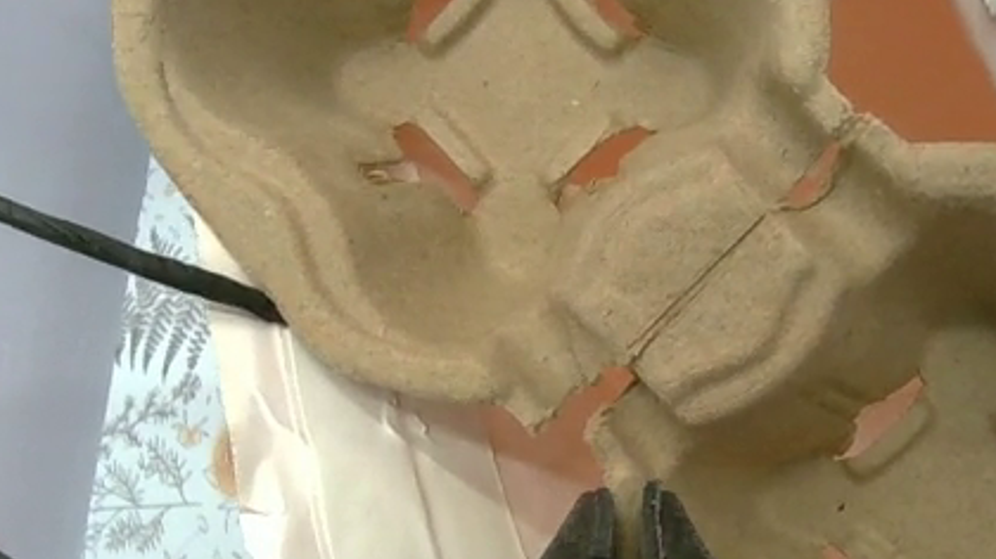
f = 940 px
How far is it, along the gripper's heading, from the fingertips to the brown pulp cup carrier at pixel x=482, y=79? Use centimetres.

7.5cm

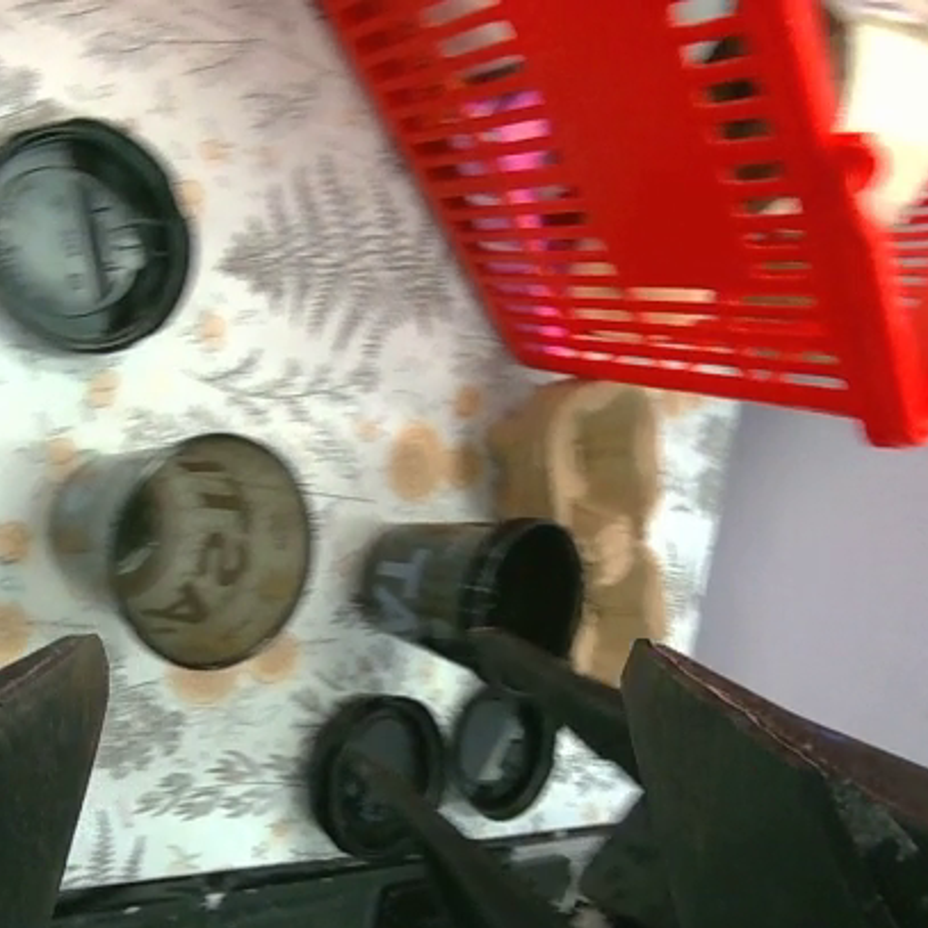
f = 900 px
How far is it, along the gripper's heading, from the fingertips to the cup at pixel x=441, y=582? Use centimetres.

18.9cm

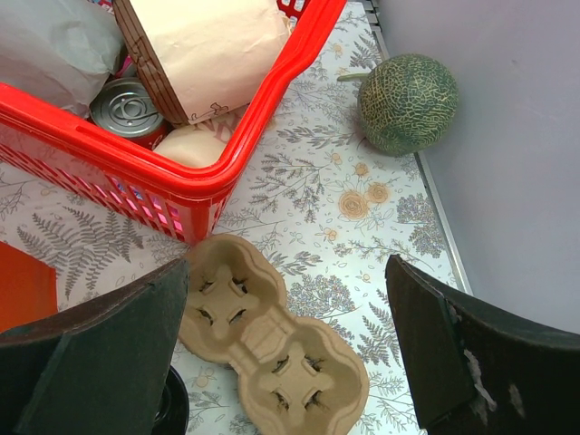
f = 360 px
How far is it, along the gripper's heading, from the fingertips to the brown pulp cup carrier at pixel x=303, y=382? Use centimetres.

2.1cm

